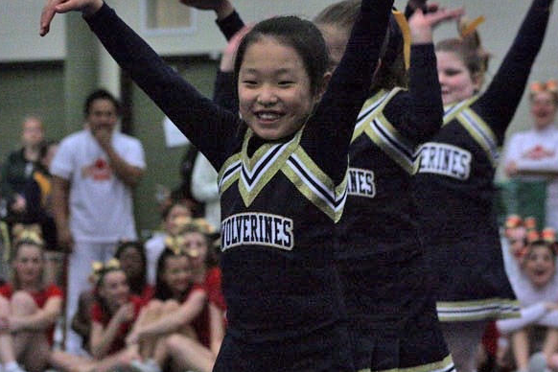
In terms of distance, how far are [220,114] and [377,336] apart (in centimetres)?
123

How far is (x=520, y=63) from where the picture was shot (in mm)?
7558

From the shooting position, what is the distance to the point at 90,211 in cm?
1575

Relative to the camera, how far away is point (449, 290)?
7832 millimetres

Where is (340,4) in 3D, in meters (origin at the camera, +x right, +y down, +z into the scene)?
(0.16, -0.48, 6.39)

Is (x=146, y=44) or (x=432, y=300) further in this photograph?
(x=432, y=300)

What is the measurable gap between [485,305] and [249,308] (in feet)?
9.48

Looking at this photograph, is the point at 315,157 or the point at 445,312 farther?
the point at 445,312

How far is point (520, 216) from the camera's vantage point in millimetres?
15386

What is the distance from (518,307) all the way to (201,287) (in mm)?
6520

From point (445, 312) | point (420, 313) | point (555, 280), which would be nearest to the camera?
point (420, 313)

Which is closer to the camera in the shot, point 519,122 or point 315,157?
point 315,157

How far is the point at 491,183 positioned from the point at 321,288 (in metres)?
3.06

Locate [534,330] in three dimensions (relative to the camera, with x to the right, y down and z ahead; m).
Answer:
(1.48, 0.83, 13.95)

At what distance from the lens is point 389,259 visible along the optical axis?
254 inches

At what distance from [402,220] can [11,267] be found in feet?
32.0

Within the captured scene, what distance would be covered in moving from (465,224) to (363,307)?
5.08ft

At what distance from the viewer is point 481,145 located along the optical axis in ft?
26.1

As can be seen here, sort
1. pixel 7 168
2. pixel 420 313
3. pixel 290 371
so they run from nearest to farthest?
pixel 290 371
pixel 420 313
pixel 7 168

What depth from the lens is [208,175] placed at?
1720 cm

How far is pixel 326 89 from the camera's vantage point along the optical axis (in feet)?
16.9

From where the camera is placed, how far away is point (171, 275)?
14.5 meters

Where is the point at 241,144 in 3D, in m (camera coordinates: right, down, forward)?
(-0.08, -0.09, 5.31)
